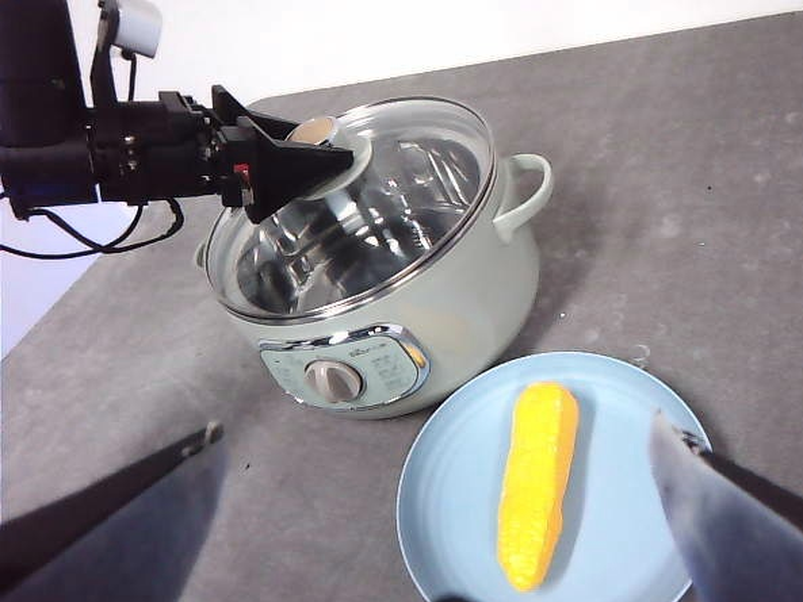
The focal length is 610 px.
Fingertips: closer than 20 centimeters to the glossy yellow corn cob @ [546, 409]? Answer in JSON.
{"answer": false}
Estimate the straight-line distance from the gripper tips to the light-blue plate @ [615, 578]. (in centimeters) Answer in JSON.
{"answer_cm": 26}
